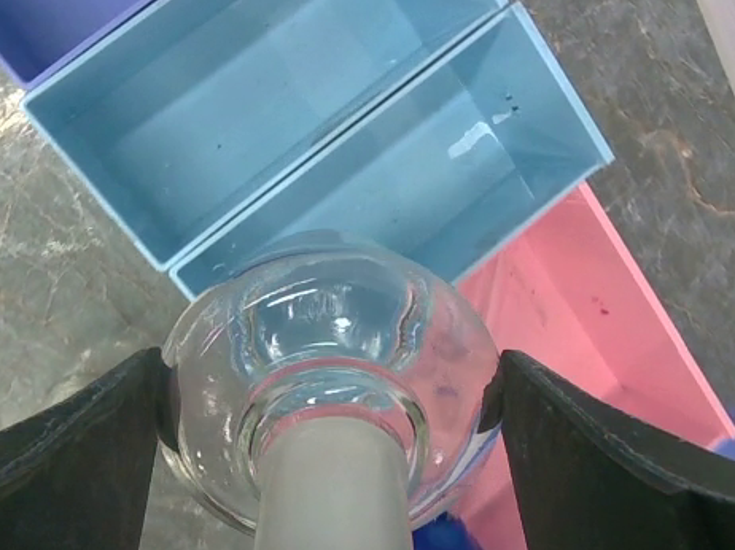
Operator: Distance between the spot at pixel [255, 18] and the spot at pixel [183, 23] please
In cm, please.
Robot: 4.1
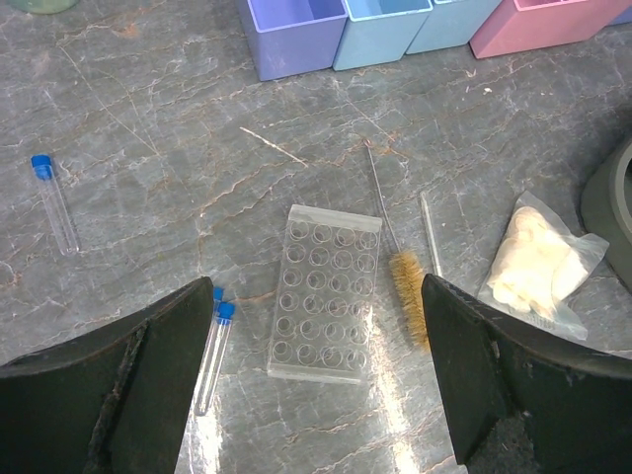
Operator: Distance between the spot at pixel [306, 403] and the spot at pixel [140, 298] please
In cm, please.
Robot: 15.9
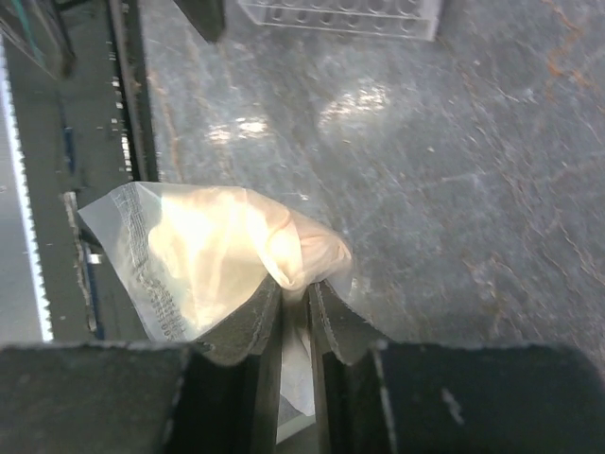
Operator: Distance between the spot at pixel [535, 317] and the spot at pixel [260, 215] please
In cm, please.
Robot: 21.7
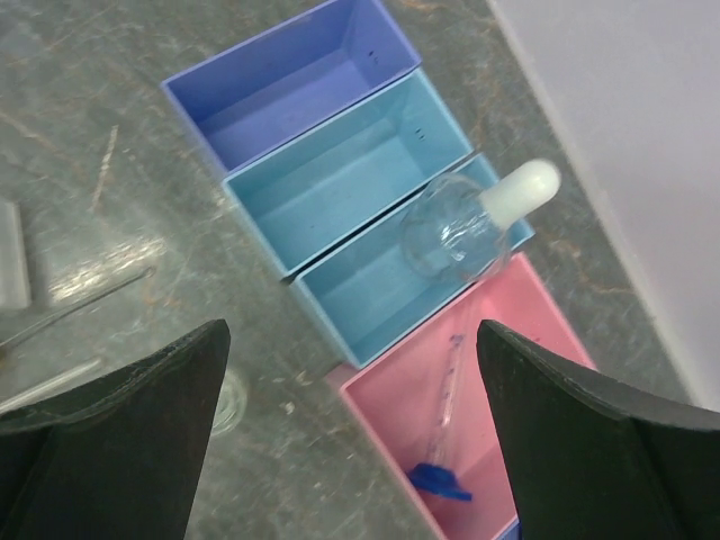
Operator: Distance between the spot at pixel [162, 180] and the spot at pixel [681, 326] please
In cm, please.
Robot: 50.1
